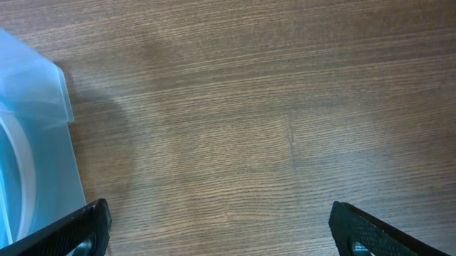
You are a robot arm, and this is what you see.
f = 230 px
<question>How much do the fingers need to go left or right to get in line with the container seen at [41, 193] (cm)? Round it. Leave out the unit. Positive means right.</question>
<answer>-14</answer>
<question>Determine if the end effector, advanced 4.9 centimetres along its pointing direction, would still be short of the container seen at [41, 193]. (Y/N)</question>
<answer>Y</answer>
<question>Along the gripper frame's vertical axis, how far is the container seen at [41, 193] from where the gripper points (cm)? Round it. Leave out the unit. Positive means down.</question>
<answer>5</answer>
